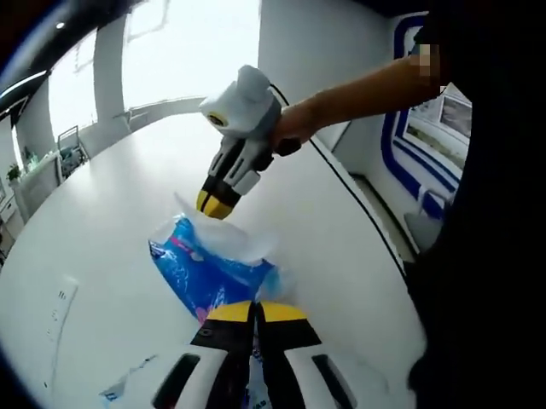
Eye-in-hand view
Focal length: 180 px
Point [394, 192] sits 158.1cm from the camera.
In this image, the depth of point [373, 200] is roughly 185.4cm.
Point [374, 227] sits 31.1cm from the camera.
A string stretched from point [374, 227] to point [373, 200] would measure 188.1cm.
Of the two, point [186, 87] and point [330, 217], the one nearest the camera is point [330, 217].
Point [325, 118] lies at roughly 22.9cm from the camera.
